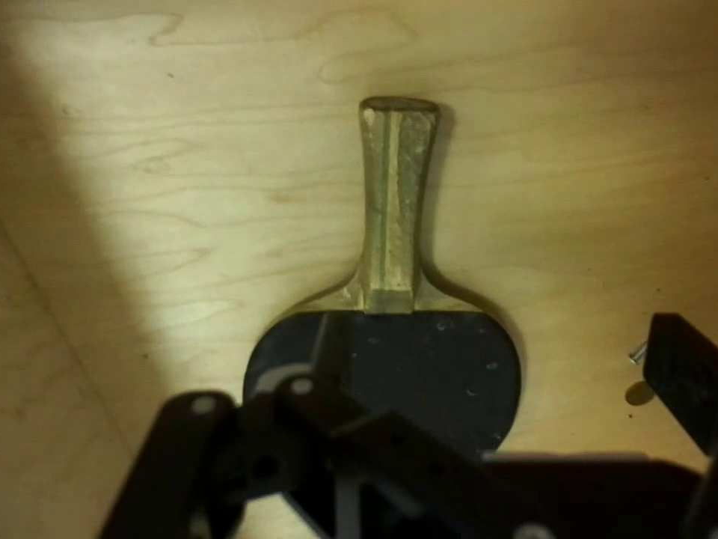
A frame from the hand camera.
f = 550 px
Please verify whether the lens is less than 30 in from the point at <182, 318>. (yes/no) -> yes
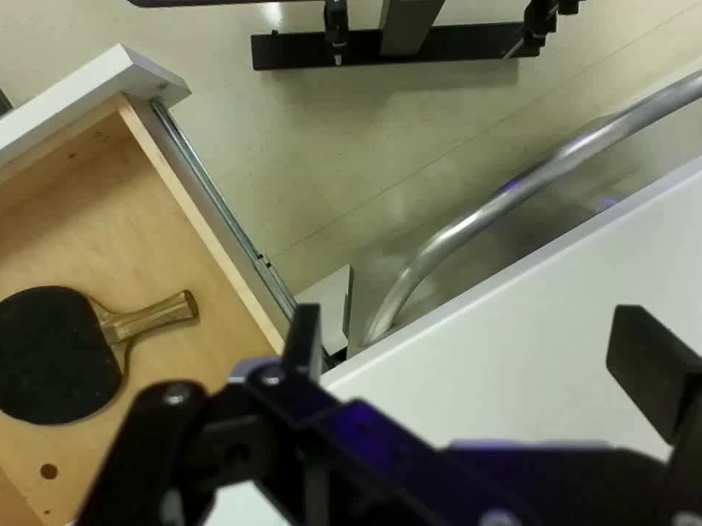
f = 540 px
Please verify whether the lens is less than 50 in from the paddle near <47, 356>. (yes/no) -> yes
